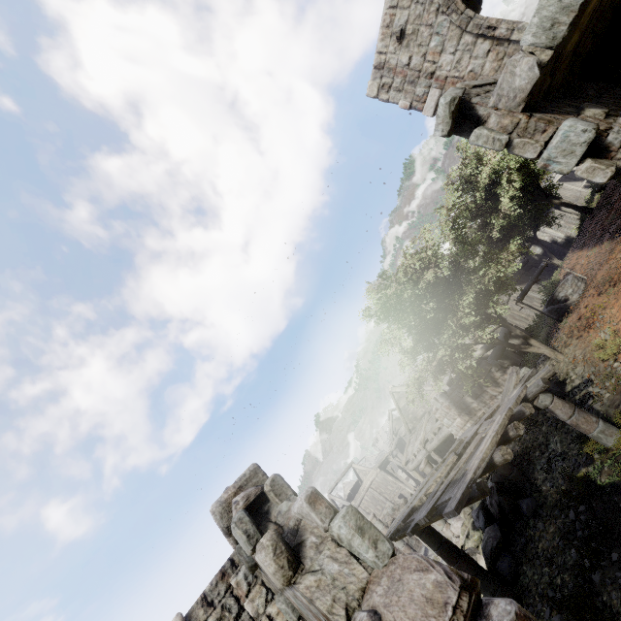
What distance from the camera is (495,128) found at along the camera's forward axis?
4145 mm

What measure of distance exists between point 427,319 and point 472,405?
4.74m

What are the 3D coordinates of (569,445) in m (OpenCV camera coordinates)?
(7.75, 4.06, 9.30)

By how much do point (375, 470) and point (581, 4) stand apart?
3995 centimetres

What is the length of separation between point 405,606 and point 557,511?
31.8 ft

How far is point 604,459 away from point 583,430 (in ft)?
2.93

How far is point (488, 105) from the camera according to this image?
13.5 ft

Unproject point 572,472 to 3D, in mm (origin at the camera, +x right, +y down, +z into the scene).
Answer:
(7311, 4500, 8648)

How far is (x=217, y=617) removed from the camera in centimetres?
521

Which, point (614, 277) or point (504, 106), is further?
point (614, 277)

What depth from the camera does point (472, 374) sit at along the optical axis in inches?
496

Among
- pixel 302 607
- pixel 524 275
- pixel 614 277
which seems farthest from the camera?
pixel 524 275

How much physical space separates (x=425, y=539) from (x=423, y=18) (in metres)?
14.6

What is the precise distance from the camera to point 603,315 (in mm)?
10453

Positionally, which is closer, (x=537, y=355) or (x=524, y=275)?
(x=537, y=355)

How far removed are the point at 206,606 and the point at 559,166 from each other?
27.7 ft

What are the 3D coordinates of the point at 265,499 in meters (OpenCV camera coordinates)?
(-0.54, 2.27, 3.74)

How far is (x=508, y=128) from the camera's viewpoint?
4.02 metres

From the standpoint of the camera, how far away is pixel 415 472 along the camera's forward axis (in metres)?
24.1

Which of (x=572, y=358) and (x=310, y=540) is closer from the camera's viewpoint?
(x=310, y=540)

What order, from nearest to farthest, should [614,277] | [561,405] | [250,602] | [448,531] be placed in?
[250,602]
[561,405]
[614,277]
[448,531]

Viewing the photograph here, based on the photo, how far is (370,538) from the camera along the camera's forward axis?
246 centimetres

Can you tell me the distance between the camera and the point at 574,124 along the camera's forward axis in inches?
139
